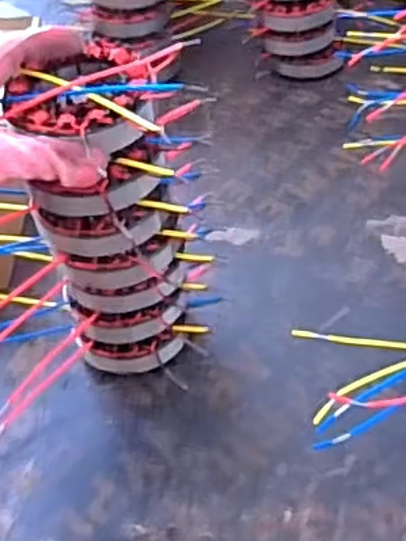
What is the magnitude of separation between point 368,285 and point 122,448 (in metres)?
0.223

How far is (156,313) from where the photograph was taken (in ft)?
1.790

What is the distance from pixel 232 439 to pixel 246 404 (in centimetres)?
2.7

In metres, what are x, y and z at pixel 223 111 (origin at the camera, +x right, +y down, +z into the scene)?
(0.021, -0.167, 0.800)

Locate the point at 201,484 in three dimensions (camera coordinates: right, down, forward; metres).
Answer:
(0.000, 0.133, 0.523)

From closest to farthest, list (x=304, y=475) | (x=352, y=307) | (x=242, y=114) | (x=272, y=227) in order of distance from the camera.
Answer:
(x=304, y=475) < (x=352, y=307) < (x=272, y=227) < (x=242, y=114)

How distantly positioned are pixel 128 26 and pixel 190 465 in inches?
18.01

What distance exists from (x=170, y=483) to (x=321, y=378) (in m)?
0.124

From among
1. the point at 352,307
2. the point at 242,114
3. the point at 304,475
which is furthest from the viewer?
the point at 242,114

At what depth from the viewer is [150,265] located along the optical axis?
1.604 ft

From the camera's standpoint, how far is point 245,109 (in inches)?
31.61

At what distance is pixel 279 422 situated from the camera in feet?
1.782

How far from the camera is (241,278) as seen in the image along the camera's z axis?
2.057 ft

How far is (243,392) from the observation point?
22.10 inches

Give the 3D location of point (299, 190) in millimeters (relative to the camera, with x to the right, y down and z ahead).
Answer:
(89, -74, 704)

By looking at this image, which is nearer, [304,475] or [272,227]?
[304,475]

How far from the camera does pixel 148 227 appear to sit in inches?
18.91

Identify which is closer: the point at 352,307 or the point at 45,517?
the point at 45,517

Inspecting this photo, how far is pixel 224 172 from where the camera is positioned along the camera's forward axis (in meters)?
0.733

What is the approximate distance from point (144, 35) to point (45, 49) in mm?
371

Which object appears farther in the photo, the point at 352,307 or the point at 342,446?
the point at 352,307

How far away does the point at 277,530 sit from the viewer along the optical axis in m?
0.497

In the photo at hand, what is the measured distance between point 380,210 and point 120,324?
0.263 meters
